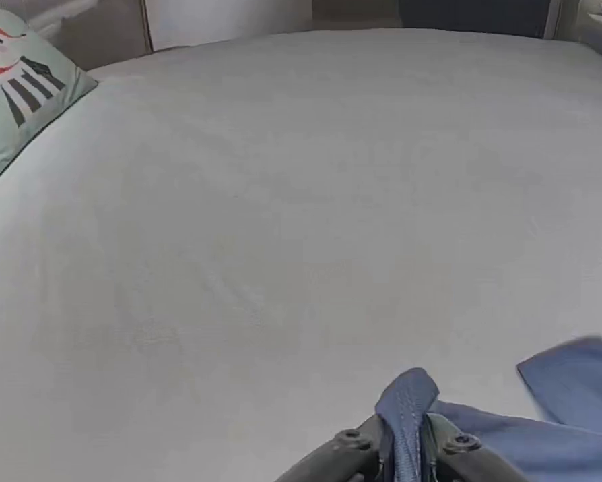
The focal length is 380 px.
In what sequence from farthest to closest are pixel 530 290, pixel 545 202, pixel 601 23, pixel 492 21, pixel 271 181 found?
1. pixel 492 21
2. pixel 601 23
3. pixel 271 181
4. pixel 545 202
5. pixel 530 290

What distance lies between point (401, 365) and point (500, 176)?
0.854 ft

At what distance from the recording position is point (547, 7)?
6.742ft

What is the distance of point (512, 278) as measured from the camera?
0.273 meters

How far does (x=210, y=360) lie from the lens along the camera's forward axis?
0.264 meters

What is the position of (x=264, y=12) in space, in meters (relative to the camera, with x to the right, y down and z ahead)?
(-0.319, -1.433, 2.203)

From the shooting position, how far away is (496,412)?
197mm

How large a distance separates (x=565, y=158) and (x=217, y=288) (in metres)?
0.433

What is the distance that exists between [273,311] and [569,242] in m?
0.272

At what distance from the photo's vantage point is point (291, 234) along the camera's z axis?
1.144 ft

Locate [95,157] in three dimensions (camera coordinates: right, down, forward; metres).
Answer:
(-0.325, -0.126, 0.546)

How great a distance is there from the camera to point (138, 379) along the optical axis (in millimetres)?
261

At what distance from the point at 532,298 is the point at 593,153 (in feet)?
1.013

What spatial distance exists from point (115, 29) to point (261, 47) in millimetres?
1548

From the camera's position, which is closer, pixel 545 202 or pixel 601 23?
pixel 545 202

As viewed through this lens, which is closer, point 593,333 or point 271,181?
point 593,333

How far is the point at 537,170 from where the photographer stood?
38.2cm

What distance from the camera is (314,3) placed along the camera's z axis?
4.951ft

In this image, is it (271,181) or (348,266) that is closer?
(348,266)

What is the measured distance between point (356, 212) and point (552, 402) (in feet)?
0.778

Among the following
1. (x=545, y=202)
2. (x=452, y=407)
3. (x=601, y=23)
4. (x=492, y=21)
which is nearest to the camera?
(x=452, y=407)

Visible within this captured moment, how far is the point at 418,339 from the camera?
249 millimetres

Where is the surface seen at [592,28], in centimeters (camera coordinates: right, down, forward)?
(179.6, -148.8, 176.2)
